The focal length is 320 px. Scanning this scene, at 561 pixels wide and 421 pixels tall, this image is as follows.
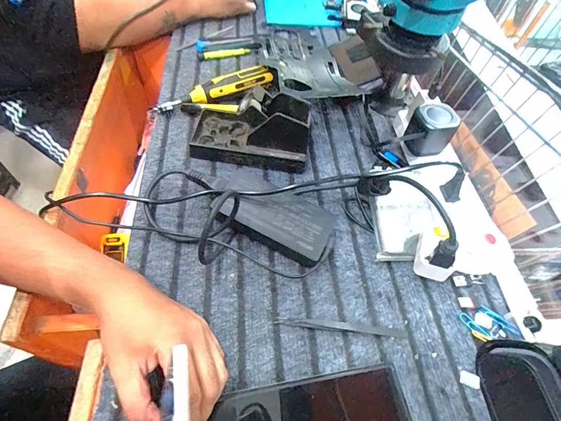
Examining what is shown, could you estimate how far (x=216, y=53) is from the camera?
0.58 m

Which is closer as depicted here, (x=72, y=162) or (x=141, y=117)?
(x=72, y=162)

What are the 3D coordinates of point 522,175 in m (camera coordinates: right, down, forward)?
(0.323, -0.047, 0.427)

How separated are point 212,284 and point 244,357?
0.08 m

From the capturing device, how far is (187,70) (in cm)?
56.7

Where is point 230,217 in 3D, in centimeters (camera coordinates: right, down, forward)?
(-5.6, 0.8, 36.2)

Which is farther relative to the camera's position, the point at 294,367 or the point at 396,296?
the point at 396,296

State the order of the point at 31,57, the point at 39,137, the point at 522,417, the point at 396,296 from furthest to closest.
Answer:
the point at 39,137 → the point at 31,57 → the point at 396,296 → the point at 522,417

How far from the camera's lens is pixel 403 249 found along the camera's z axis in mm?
378

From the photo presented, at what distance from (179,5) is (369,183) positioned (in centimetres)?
48.9

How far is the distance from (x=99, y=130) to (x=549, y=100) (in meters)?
0.61

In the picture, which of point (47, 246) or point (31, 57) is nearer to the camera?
point (47, 246)

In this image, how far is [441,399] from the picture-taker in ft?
0.99

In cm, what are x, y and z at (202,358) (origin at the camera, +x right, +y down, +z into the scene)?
(-6.2, 11.8, 25.4)

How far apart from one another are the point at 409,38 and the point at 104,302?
1.429ft

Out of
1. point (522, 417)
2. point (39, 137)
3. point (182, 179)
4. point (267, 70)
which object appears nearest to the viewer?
point (522, 417)

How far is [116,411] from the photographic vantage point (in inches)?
10.86

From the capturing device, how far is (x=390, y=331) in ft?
1.09

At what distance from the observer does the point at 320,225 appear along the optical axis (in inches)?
14.68

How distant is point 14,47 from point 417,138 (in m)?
0.78

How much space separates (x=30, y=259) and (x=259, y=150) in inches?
10.77

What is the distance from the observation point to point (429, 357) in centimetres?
32.4

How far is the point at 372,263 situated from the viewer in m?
0.38
